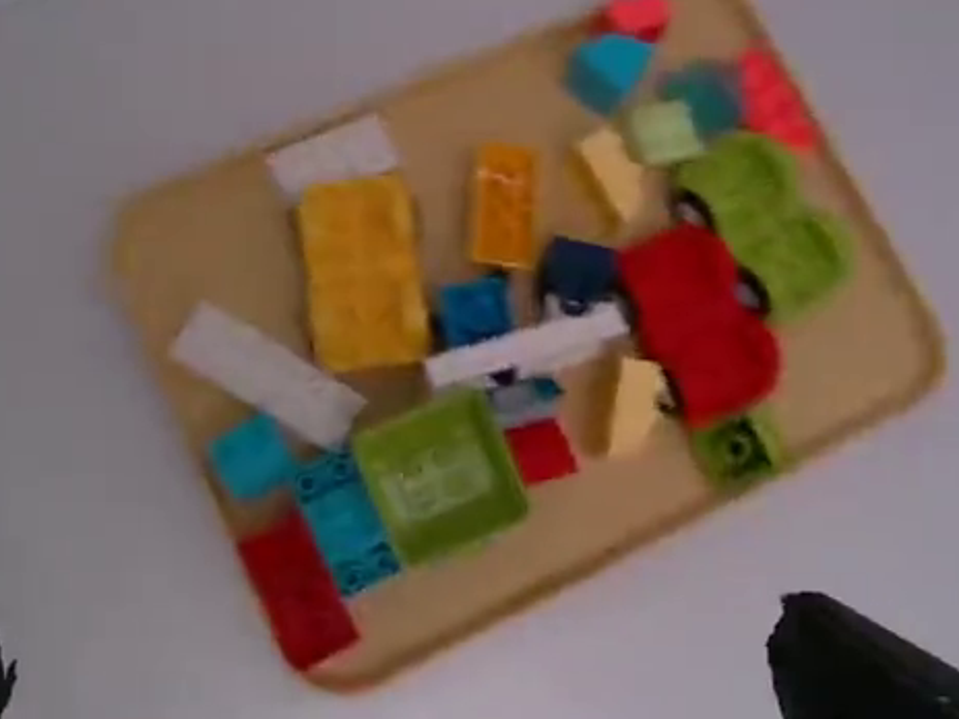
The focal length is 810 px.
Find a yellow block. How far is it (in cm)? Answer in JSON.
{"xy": [364, 277], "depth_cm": 39.2}
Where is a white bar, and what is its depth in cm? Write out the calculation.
Location: (530, 348)
Endpoints: (428, 381), (626, 324)
Size in the image = √((626 − 428)² + (381 − 324)²) = 206 px
True size ≈ 9.9 cm
Distance from the camera = focal length × true size / size in the image = 810 × 9.9 / 206 = 38.9 cm
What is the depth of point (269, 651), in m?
0.382
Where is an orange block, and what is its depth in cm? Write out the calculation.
Location: (505, 211)
Endpoints: (467, 205), (537, 208)
Size in the image = √((537 − 467)² + (208 − 205)²) = 70 px
True size ≈ 3.6 cm
Distance from the camera = focal length × true size / size in the image = 810 × 3.6 / 70 = 41.7 cm
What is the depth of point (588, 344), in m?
0.380
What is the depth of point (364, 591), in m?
0.387
